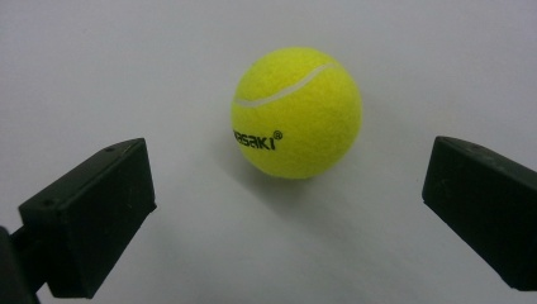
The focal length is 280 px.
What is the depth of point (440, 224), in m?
0.153
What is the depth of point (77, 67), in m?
0.203
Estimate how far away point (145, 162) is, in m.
0.086
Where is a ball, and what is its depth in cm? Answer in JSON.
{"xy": [298, 113], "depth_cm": 11.3}
